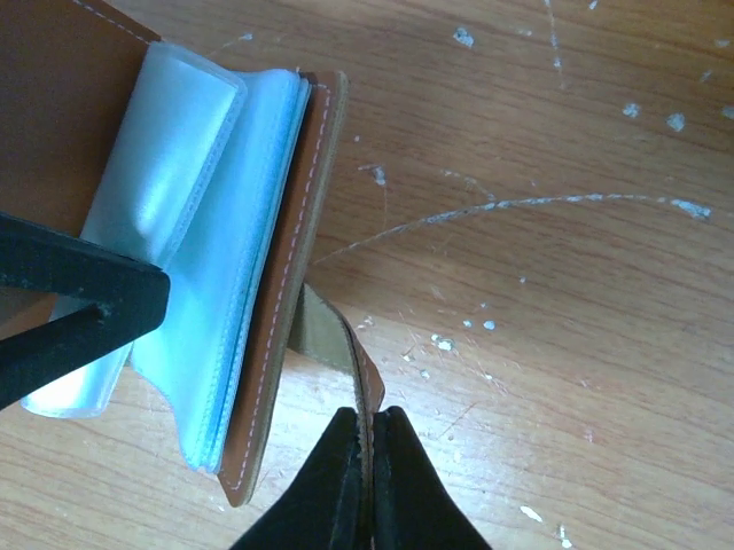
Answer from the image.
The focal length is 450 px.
**How far into the scene is the open card holder near [301, 229], counting from the camera? Reply in plain English.**
The distance from the camera to the open card holder near [301, 229] is 0.092 meters.

**In this picture, how far from the camera is the table near [551, 321]? Reply in plain English.**
By my estimate, the table near [551, 321] is 0.137 meters from the camera.

**How distant is the open card holder near [301, 229] from the table near [551, 321]? Reply in plain English.**
The distance from the table near [551, 321] to the open card holder near [301, 229] is 0.086 meters.

**Depth of point [190, 476] from the viewer? Reply in plain English.**
Point [190, 476] has a depth from the camera of 0.163 meters.

**Need depth of point [555, 277] from the camera. Reply in plain English.**
Relative to the camera, point [555, 277] sits at a depth of 0.135 meters.

**Find the depth of point [314, 156]. Reply in plain English.**
Seen from the camera, point [314, 156] lies at a depth of 0.090 meters.

